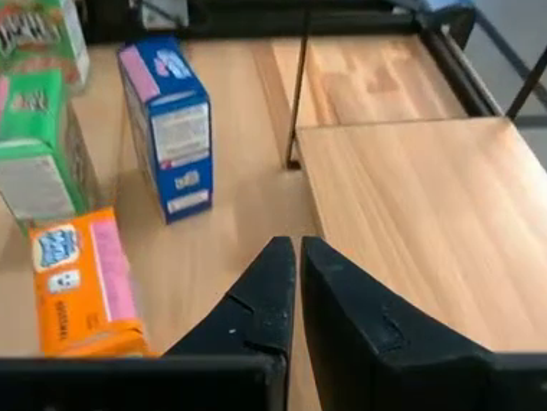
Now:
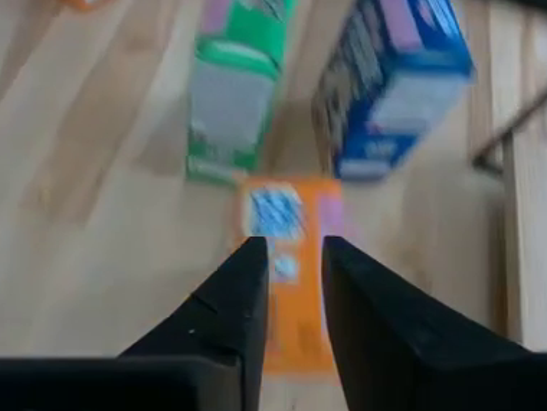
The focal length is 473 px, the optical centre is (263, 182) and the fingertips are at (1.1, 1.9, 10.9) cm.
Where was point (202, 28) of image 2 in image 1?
out of view
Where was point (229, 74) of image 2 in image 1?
[16, 163]
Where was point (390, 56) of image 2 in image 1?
[144, 109]
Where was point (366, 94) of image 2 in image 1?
[150, 142]
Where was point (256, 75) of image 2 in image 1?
[38, 157]
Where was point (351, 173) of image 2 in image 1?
[180, 209]
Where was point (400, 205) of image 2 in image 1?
[234, 221]
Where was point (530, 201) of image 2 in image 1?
[320, 179]
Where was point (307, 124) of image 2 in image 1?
[141, 186]
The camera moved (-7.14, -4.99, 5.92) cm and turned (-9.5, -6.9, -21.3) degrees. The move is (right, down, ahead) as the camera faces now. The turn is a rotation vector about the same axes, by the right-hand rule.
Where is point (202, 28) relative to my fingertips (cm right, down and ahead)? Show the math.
Same point in image 1: out of view, so can't triangulate
Estimated depth ≈ 21.1 cm
Right of the camera = (x - centre x) × depth / focal length = (202 - 263) × 21.1 / 473 = -2.7 cm
Down from the camera = (y - centre y) × depth / focal length = (28 - 182) × 21.1 / 473 = -6.9 cm
Offset = (right, down, depth) - fingertips = (-2.7, -6.9, 21.1) - (1.1, 1.9, 10.9) = (-3.8, -8.8, 10.2) cm
Is that point where the fingertips would close? no
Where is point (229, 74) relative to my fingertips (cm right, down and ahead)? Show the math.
Same point in image 1: (16, 163)
Lens distortion: small
Without the rotation = (16, 163) rotated by (9.5, 6.9, 21.3) degrees = (113, 10)
Shift in x = 113 - 229 = -116 px
Pixels from centre = 113 - 263 = -150 px
Depth = (focal length × move right - pixels from centre × move ahead) / shift = (473 × (-7.14) - (-150) × 5.92) / (-116) = (-3377.22 - (-888)) / (-116) = -2489.22 / (-116) = 21.5 cm
Right of the camera = (x - centre x) × depth / focal length = (229 - 263) × 21.5 / 473 = -1.5 cm
Down from the camera = (y - centre y) × depth / focal length = (74 - 182) × 21.5 / 473 = -4.9 cm
Offset = (right, down, depth) - fingertips = (-1.5, -4.9, 21.5) - (1.1, 1.9, 10.9) = (-2.6, -6.8, 10.6) cm
Is that point where the fingertips would close? no
